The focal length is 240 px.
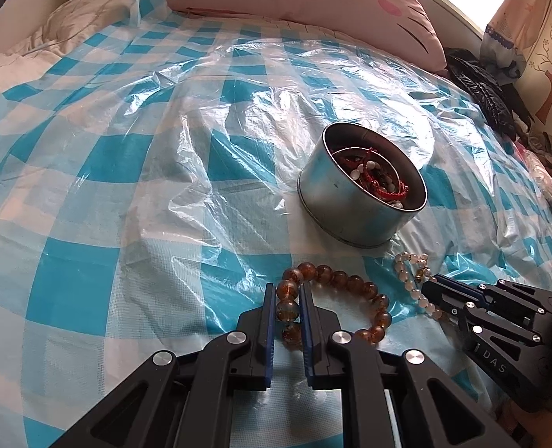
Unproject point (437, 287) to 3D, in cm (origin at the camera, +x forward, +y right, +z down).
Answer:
(14.8, 12.2, 4.7)

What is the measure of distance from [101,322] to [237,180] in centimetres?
12.8

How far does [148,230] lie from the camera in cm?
12.4

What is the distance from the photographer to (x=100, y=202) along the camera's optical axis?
5.29 inches

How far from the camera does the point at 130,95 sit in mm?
200

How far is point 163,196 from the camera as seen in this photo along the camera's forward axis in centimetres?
14.5

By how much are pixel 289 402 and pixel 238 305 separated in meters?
0.053

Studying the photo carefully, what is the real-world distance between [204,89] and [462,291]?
0.313m

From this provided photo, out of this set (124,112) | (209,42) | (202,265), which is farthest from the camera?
(209,42)

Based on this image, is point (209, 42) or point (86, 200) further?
point (209, 42)

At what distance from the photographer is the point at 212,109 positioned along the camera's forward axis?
0.205m

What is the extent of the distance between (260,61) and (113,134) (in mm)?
285

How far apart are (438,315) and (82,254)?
0.241m

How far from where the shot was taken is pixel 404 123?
0.980 feet

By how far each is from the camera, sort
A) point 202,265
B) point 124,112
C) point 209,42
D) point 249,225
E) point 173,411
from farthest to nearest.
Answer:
point 209,42 → point 124,112 → point 249,225 → point 202,265 → point 173,411

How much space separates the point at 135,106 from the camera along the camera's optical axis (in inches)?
7.77

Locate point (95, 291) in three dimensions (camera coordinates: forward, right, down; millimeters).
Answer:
(100, -98, 36)

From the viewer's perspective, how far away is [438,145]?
274 millimetres

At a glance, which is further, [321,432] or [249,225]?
[249,225]

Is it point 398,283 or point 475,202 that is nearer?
point 398,283

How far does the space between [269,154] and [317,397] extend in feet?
0.579

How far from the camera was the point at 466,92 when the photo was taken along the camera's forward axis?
2.015ft

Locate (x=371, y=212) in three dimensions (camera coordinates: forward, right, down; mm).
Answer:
(147, 61, -8)
